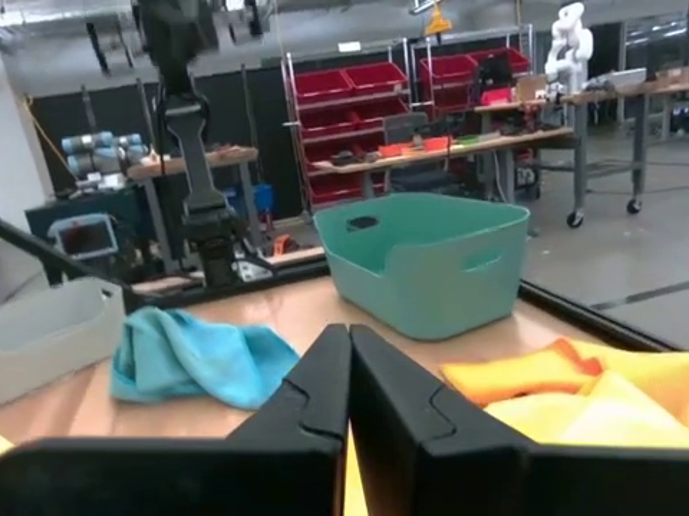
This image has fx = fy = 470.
(1) Estimate the distance between the camera and the point at (x=559, y=215). Give it in m. Tell me briefly.
Solution: Somewhere near 3.79 metres.
(2) Estimate the distance between the camera and the point at (x=19, y=56). Give it in m. Tell me briefly.
Solution: Somewhere near 3.82 metres.
(3) Estimate the distance between the camera and the point at (x=10, y=98). Give it in m. Tell me briefly.
Solution: Somewhere near 3.77 metres.
(4) Estimate the distance between the camera and the point at (x=115, y=255). Give it in m. Tell me briefly.
Solution: Somewhere near 2.43 metres.
(5) Estimate the distance between the camera and the point at (x=204, y=29). Give it in m. Tell me briefly.
Solution: Somewhere near 0.48 metres.
